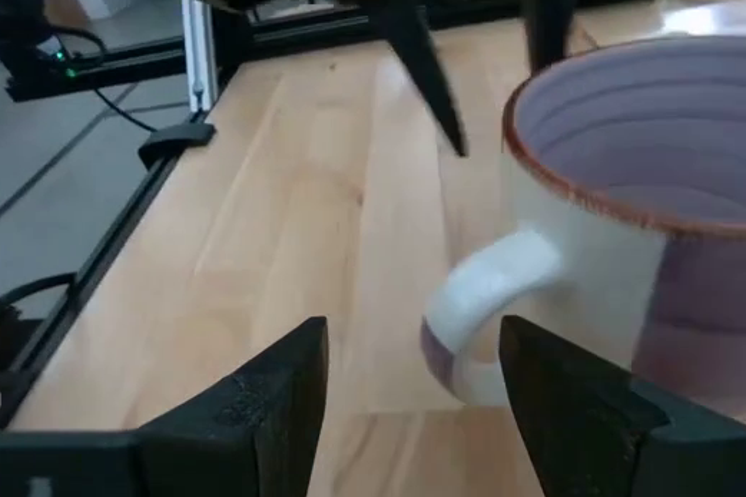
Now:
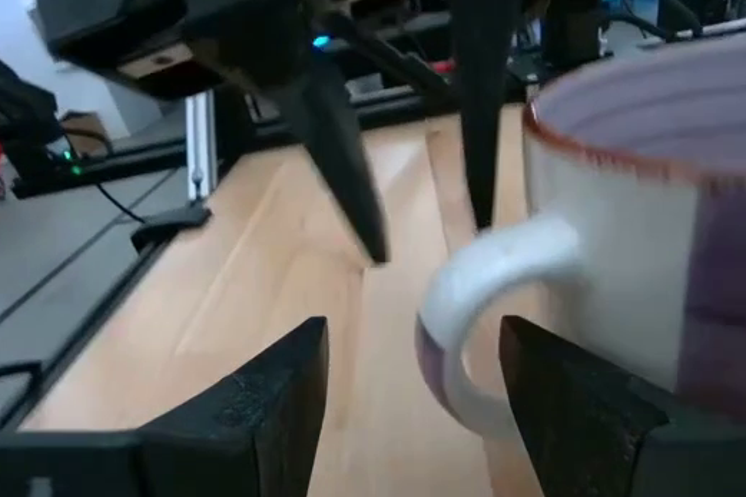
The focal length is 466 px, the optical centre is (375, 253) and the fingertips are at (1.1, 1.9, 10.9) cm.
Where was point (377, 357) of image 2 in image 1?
[373, 286]
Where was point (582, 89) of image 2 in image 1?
[547, 87]
